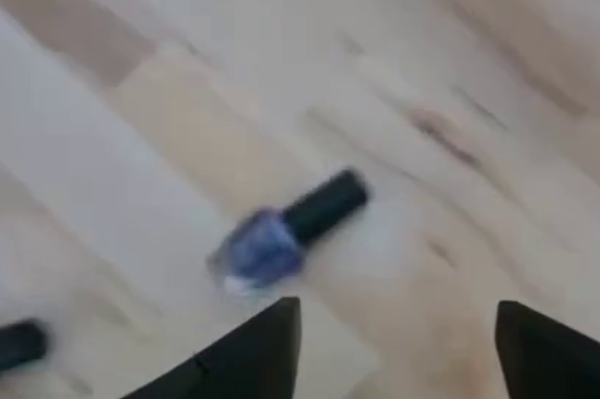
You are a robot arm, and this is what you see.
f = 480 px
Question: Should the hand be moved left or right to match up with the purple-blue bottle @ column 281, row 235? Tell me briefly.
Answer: My answer: left.

